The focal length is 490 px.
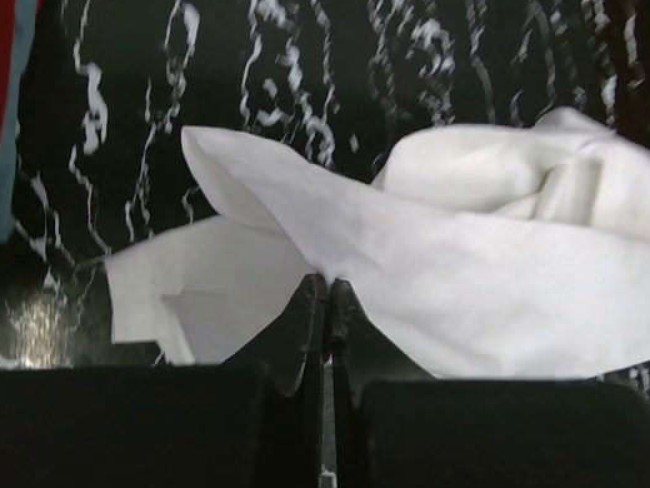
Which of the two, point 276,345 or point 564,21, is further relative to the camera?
point 564,21

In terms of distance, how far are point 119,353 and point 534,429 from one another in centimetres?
29.1

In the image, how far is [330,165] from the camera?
337 mm

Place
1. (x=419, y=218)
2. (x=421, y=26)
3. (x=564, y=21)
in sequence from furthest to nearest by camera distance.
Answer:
(x=564, y=21)
(x=421, y=26)
(x=419, y=218)

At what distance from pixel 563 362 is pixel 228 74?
29.4cm

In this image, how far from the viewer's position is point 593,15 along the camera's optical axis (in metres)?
0.434

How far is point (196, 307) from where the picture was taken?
0.297 metres

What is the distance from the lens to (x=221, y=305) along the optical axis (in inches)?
11.81

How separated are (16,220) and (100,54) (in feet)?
0.360

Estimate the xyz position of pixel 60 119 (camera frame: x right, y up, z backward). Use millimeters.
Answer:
(-154, 72, -283)

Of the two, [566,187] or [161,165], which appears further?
[566,187]

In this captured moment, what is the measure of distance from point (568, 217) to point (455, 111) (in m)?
0.115

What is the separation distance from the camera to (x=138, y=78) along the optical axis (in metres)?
0.299

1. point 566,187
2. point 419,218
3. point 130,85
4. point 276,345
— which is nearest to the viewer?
point 276,345

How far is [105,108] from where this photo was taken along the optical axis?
0.292m

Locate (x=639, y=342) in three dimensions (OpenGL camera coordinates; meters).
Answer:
(0.228, -0.071, -0.348)

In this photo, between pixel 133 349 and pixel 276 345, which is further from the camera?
pixel 133 349

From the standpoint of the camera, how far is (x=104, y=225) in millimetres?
287

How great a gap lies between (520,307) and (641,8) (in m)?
0.360

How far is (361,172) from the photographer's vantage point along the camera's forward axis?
1.131ft

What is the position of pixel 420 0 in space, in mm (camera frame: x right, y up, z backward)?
(75, 191, -372)

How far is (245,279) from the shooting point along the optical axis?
0.997ft

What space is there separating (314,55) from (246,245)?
144 mm
